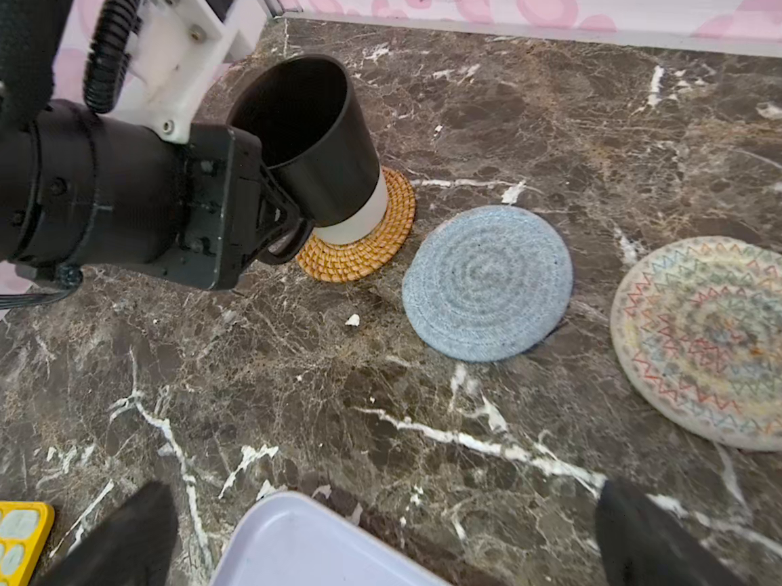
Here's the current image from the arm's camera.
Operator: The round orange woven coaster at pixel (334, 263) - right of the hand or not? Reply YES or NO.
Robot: NO
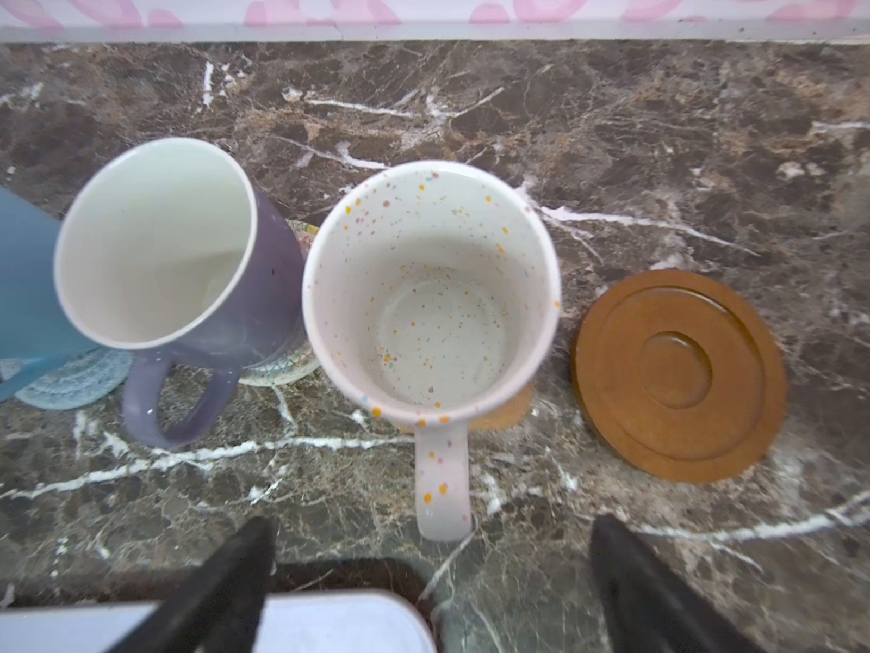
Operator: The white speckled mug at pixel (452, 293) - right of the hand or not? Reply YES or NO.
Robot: YES
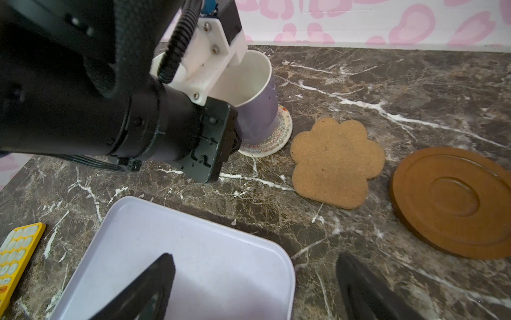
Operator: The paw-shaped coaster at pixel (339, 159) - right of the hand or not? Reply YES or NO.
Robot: YES
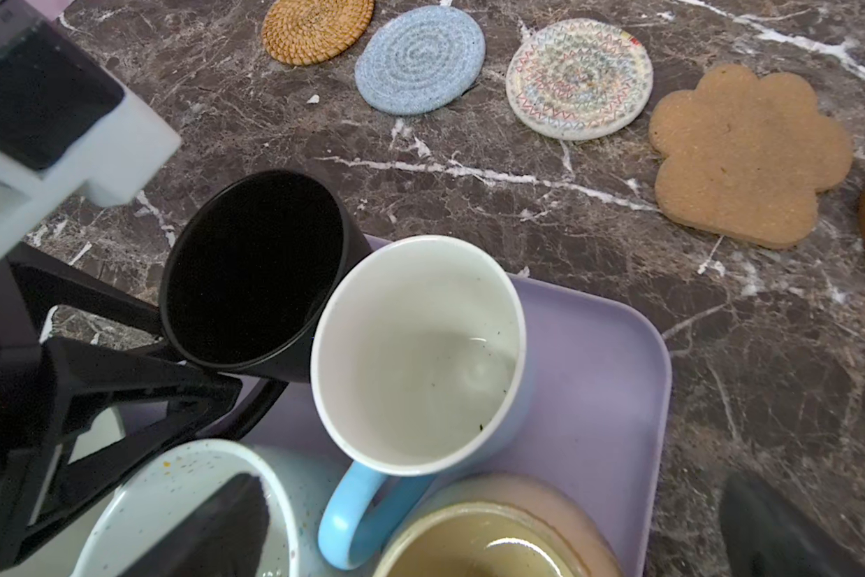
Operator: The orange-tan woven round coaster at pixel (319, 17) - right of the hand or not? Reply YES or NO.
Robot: NO
